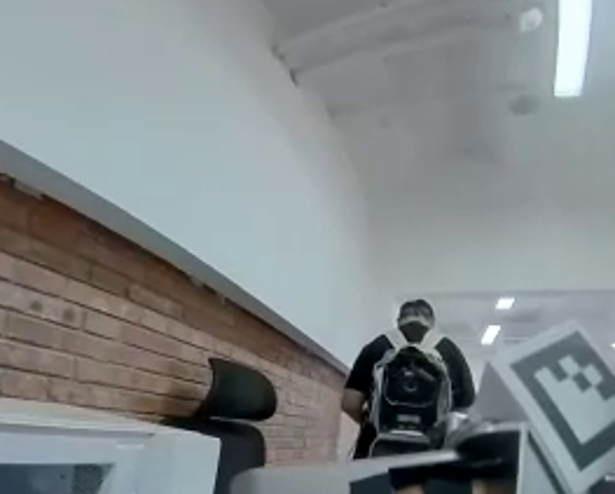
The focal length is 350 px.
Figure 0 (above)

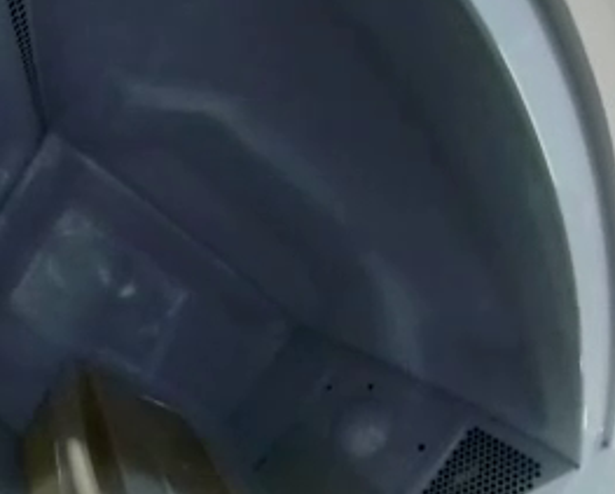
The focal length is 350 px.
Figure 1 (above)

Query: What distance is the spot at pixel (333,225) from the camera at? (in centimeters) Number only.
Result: 20.0
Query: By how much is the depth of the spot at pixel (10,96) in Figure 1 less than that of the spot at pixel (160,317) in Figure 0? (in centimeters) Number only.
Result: 79.4
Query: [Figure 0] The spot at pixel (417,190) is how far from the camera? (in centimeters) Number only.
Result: 336.9
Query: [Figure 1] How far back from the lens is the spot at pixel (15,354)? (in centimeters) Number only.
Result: 19.6
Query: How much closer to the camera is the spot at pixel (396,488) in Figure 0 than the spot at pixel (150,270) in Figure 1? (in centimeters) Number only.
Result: 14.7
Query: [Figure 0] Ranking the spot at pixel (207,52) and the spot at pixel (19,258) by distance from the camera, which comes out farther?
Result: spot at pixel (207,52)
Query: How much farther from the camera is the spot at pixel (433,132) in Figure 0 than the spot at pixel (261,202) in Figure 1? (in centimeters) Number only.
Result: 264.9
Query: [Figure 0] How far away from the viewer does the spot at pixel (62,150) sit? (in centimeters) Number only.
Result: 57.4
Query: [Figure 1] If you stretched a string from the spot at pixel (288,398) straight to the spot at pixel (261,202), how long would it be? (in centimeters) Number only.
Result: 17.1
